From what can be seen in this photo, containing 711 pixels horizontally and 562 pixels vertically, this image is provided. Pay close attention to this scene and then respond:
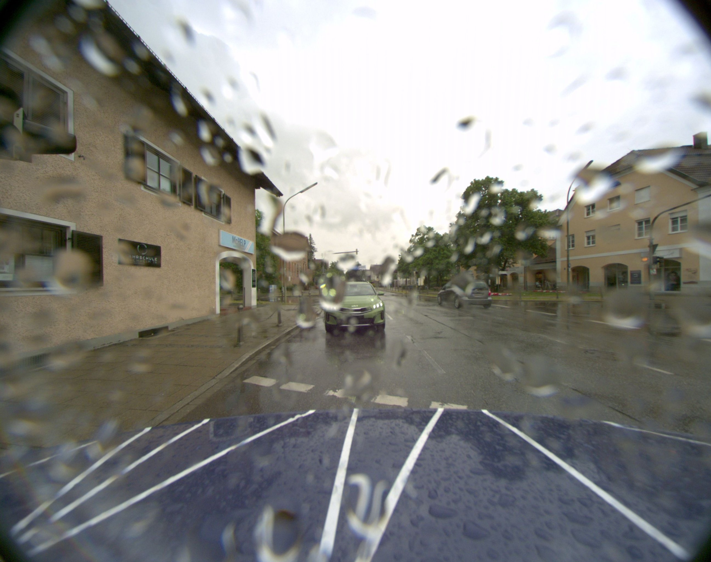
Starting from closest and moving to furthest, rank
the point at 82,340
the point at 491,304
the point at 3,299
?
the point at 3,299, the point at 82,340, the point at 491,304

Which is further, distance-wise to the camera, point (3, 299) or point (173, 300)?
point (173, 300)

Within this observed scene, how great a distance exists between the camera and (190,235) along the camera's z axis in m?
8.43

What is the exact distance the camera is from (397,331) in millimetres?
7919

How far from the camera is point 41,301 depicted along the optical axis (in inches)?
176

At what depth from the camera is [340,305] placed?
708 centimetres

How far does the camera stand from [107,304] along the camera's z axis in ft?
18.8

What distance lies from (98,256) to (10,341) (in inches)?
81.2

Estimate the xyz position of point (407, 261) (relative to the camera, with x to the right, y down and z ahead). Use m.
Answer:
(13.13, -5.83, 64.30)

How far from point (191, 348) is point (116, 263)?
268 cm

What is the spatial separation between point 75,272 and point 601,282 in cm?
3663

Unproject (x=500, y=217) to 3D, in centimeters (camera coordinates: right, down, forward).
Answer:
(1489, -689, 2594)

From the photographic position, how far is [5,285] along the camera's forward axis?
4200 millimetres

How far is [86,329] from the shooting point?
5.27 meters

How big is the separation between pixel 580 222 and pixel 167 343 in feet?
122

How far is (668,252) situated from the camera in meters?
19.9

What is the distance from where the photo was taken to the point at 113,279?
19.2 feet

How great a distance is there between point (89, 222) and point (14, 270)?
4.98 feet

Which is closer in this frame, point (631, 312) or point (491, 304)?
point (491, 304)

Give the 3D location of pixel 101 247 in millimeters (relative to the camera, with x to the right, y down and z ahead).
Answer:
(-5744, -808, 5626)

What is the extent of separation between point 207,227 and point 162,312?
3.59 m

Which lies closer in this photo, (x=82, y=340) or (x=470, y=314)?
(x=82, y=340)

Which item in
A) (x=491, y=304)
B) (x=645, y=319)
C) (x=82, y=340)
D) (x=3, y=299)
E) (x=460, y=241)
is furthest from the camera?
(x=460, y=241)
